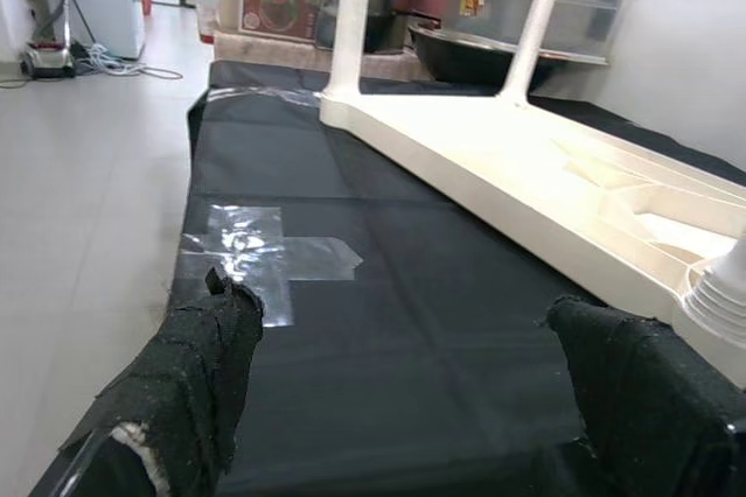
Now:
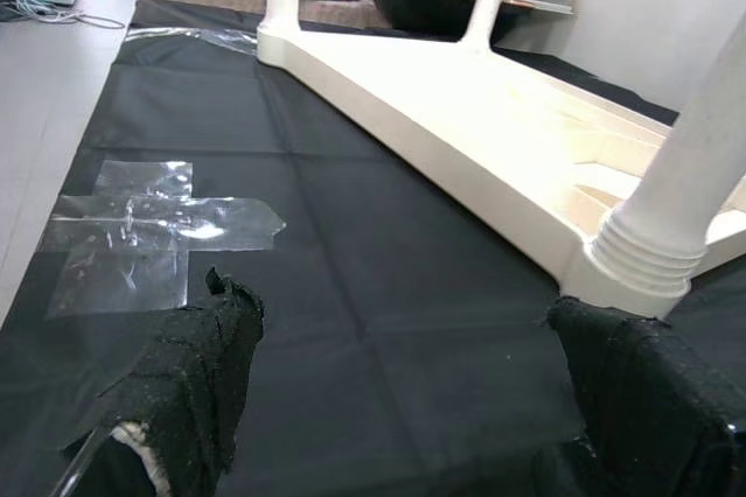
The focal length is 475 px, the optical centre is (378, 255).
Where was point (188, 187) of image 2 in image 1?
[279, 227]
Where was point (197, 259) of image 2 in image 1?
[295, 287]
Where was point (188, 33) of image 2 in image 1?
[260, 92]
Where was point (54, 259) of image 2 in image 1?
[188, 285]
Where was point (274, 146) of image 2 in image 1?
[345, 193]
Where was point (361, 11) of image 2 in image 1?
[405, 63]
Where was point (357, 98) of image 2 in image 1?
[413, 149]
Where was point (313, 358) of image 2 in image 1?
[396, 367]
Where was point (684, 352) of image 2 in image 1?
on the gripper
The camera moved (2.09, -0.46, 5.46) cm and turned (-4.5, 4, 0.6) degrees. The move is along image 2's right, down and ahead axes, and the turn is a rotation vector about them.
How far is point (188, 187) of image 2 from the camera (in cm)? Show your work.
In image 1: (279, 227)
Lens distortion: small
With the camera's turn undone = (279, 227) rotated by (4.5, -4, -0.6) degrees = (242, 190)
Disparity in x = 242 - 188 = 54 px
Pixels from centre = 242 - 378 = -136 px
Depth = (focal length × move right - pixels from centre × move ahead) / disparity = (475 × 2.09 - (-136) × 5.46) / 54 = (992.75 - (-742.56)) / 54 = 1735.31 / 54 = 32.1 cm
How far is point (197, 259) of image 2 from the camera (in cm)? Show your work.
In image 1: (295, 287)
Lens distortion: small
With the camera's turn undone = (295, 287) rotated by (4.5, -4, -0.6) degrees = (261, 251)
Disparity in x = 261 - 197 = 64 px
Pixels from centre = 261 - 378 = -117 px
Depth = (focal length × move right - pixels from centre × move ahead) / disparity = (475 × 2.09 - (-117) × 5.46) / 64 = (992.75 - (-638.82)) / 64 = 1631.57 / 64 = 25.5 cm
